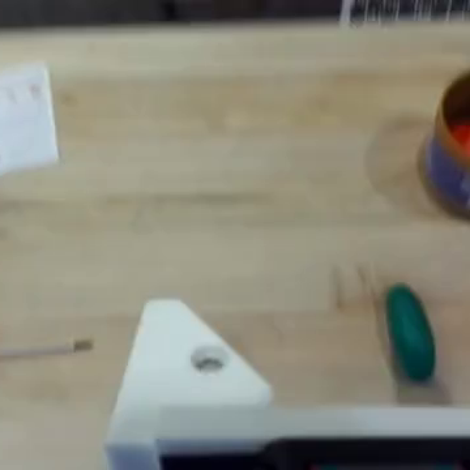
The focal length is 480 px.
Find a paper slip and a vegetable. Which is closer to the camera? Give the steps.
Paper slip: at (17, 118), depth ≈ 58.0 cm
Vegetable: at (409, 332), depth ≈ 40.4 cm
Compare the depths: 40.4 < 58.0
Closer to the camera: vegetable
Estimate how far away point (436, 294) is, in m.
0.452
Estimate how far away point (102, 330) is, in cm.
44.5
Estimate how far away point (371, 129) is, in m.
0.548
